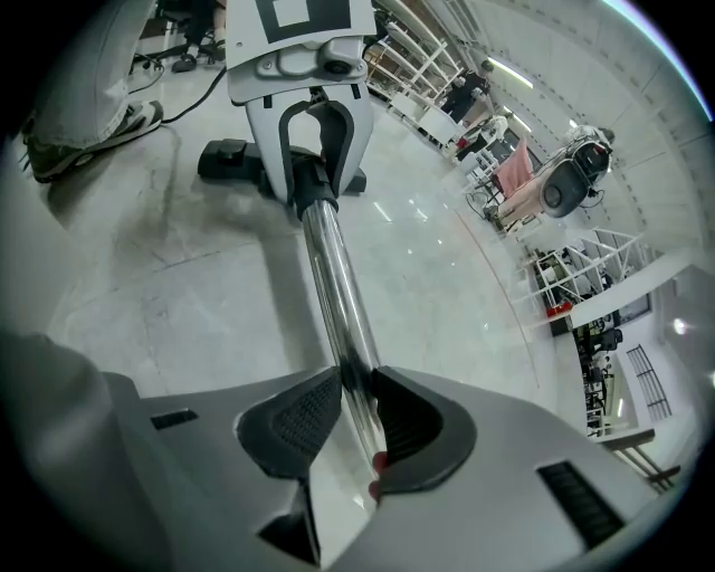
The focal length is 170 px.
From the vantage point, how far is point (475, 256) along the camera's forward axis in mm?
500

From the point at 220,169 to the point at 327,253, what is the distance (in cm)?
21.0

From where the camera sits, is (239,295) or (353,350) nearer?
(353,350)

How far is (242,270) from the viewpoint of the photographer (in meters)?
0.146

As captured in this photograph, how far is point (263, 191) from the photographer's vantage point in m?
0.193

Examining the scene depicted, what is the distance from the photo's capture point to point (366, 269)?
0.743 ft

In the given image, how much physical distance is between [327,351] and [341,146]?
0.201 m

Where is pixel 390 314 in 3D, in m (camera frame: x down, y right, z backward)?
(0.040, 0.039, -0.216)

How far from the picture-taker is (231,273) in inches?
5.47

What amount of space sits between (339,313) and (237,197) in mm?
197

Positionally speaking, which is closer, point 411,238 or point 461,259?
point 411,238

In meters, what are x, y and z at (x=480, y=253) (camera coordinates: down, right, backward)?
(-0.117, 0.460, -0.560)

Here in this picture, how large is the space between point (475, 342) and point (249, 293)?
39.1cm

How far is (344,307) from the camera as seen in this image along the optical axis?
12.2cm

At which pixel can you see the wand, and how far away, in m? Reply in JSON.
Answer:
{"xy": [330, 279], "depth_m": 0.127}

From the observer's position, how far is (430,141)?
1.819m

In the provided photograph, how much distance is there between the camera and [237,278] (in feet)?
0.459

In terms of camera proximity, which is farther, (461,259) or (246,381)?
(461,259)

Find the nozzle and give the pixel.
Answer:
[228, 163]
